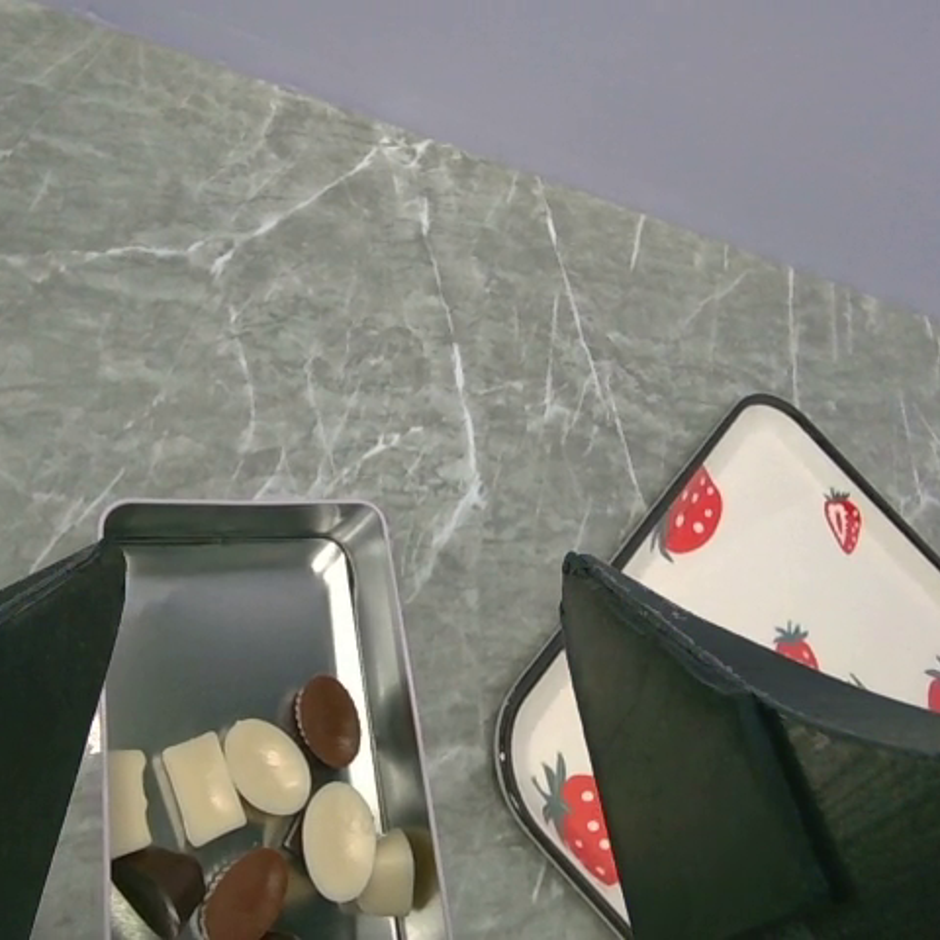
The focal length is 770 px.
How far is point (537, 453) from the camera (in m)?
0.44
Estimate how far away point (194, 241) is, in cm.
40.9
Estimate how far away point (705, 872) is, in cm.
8.5
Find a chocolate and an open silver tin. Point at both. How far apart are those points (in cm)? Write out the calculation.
Chocolate: pixel (267, 768), depth ≈ 29.3 cm
Open silver tin: pixel (386, 647), depth ≈ 32.2 cm
Offset in the image plane ≈ 6.2 cm
Depth offset = 32.2 - 29.3 = 2.9 cm
Straight-line distance = sqrt(offset in the image plane^2 + depth offset^2) = sqrt(6.2^2 + 2.9^2) = 6.8 cm
